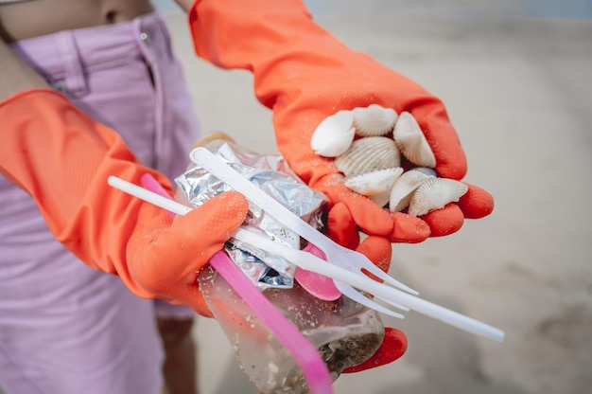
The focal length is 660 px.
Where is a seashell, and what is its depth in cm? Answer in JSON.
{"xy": [369, 156], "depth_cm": 38.0}
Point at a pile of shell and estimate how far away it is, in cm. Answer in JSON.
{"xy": [384, 157], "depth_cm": 38.1}
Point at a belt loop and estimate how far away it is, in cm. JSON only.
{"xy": [71, 63], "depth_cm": 45.1}
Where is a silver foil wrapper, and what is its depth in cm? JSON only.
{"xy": [256, 219], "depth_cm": 34.6}
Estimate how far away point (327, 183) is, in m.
0.381
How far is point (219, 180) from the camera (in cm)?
36.0
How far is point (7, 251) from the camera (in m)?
0.463
